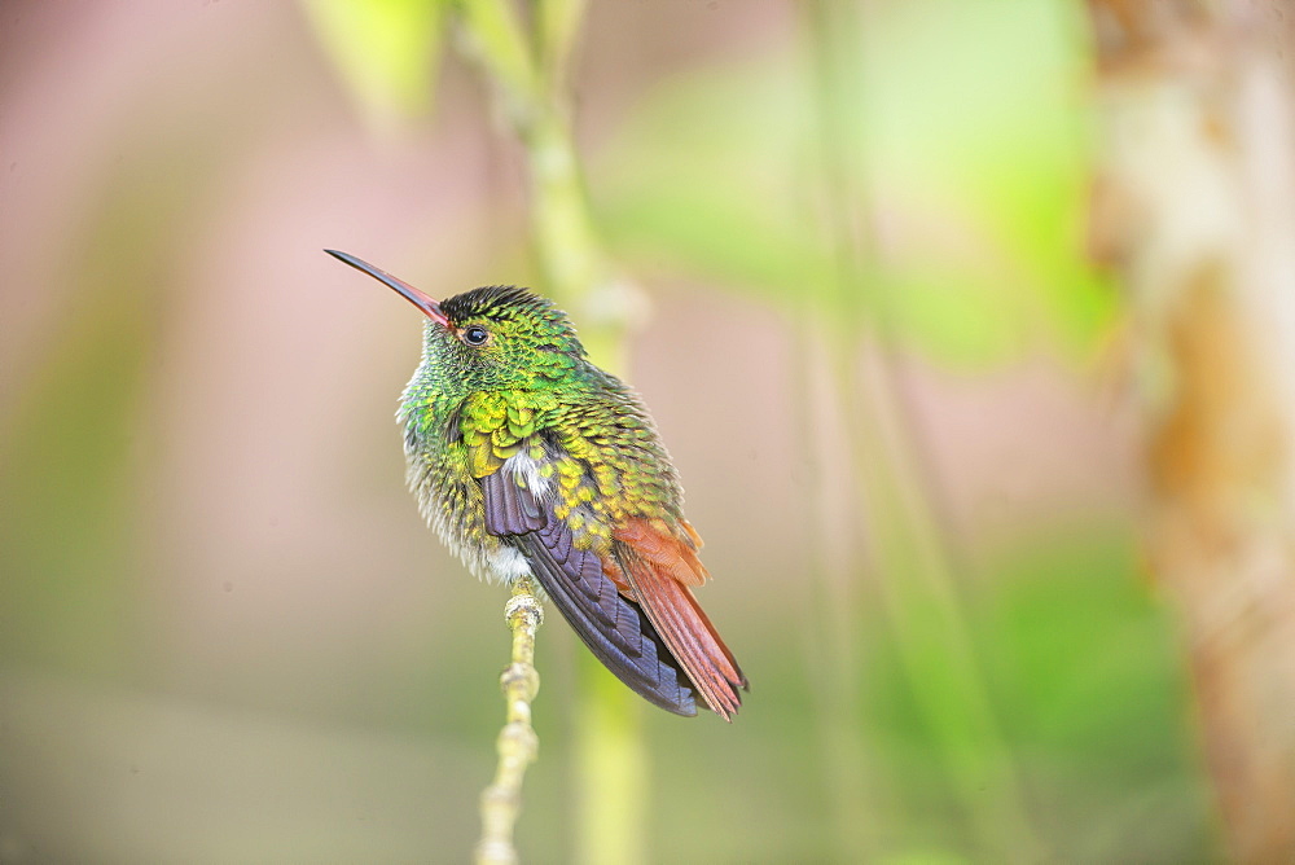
Relative to the camera, the hummingbird located at (558, 487) sits at a depth of 20 cm.
The depth of point (747, 567) is 23 cm.
The real-world distance between point (371, 385) and the hummingbird located at (558, 487) is approximately 4 cm.
distance from point (1254, 501) to point (747, 567) is roughly 9 cm
Point (371, 385) appears at a camera distance of 22 cm.
